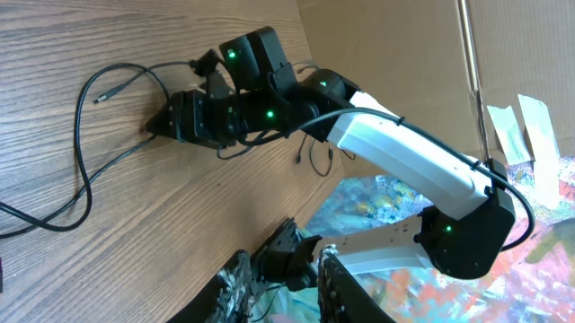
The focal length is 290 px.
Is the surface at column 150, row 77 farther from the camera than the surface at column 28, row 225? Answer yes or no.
Yes.

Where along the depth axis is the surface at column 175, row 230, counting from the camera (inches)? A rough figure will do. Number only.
19

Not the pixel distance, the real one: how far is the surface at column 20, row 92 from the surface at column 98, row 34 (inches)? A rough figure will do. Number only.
5

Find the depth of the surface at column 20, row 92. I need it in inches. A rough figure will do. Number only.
13

